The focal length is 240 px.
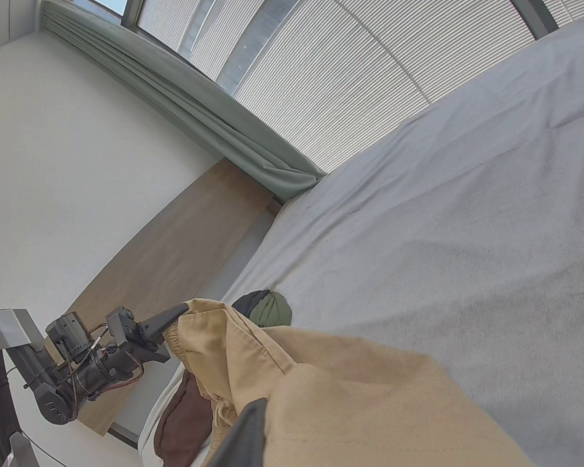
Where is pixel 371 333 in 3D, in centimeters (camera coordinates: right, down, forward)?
(10.9, 13.0, 29.7)

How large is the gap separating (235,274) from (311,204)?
19.86 inches

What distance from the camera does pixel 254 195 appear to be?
142.8cm

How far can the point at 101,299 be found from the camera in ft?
2.414

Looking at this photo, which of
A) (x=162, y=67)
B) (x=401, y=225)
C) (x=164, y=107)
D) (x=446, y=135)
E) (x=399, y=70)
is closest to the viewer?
(x=401, y=225)

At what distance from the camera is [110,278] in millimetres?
793

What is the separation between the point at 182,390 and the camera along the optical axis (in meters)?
0.468

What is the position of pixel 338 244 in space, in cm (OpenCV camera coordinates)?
(11.1, 2.4, 56.9)

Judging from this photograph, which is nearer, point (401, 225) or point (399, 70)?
point (401, 225)

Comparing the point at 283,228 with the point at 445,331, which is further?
the point at 283,228

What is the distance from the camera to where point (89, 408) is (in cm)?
52.1

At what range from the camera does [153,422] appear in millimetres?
543

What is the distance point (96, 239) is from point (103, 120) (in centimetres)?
76.2

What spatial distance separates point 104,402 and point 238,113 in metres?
1.438

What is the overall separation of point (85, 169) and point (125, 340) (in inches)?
46.07

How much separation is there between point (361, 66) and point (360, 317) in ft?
3.691

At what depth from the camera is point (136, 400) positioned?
25.74 inches

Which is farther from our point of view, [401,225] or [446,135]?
[446,135]

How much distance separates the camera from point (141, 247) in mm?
924

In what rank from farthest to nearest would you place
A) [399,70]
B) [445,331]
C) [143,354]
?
[399,70] > [143,354] > [445,331]

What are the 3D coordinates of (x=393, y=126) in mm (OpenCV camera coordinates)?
(496, -527, 1110)

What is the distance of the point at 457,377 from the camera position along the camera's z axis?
0.174 metres

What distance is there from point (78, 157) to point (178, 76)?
67.1 cm
